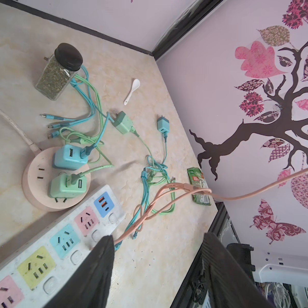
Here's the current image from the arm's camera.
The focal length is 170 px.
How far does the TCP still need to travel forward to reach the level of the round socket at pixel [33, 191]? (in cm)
14.1
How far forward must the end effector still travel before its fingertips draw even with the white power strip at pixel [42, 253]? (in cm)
9.2
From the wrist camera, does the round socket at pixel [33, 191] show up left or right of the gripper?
left
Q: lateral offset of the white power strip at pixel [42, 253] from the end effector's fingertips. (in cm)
left: 15.8
